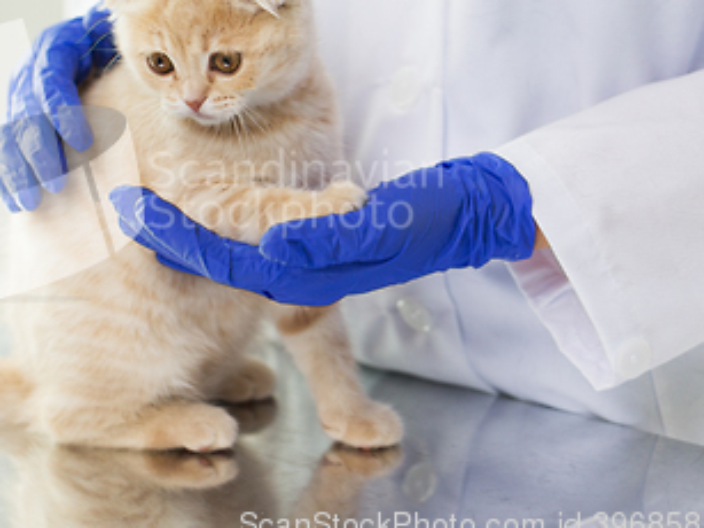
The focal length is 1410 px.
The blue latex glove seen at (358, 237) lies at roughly 740 millimetres from the camera.
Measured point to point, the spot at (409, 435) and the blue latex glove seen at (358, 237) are 155 millimetres apart.
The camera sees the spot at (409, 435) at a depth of 827 millimetres.
